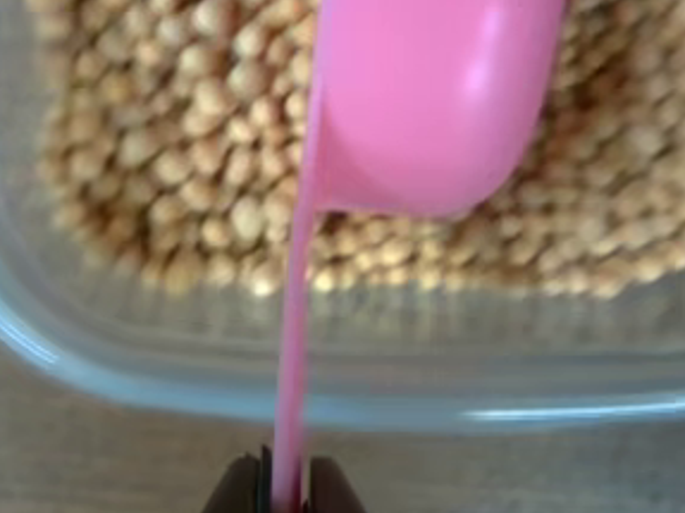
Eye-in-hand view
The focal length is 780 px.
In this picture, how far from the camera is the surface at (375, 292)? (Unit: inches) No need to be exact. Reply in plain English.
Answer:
Looking through the camera, the surface at (375, 292) is about 6in away.
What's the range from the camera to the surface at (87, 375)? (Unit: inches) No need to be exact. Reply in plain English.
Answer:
The surface at (87, 375) appears at a camera distance of 5in.
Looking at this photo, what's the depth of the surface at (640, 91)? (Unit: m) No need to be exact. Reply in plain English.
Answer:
Seen from the camera, the surface at (640, 91) lies at a depth of 0.16m.
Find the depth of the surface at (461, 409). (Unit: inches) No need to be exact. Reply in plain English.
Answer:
The camera sees the surface at (461, 409) at a depth of 5in.
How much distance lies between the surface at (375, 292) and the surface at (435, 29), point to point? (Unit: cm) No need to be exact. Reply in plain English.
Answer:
Between the surface at (375, 292) and the surface at (435, 29), the distance is 6cm.
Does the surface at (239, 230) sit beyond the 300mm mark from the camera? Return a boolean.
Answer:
false
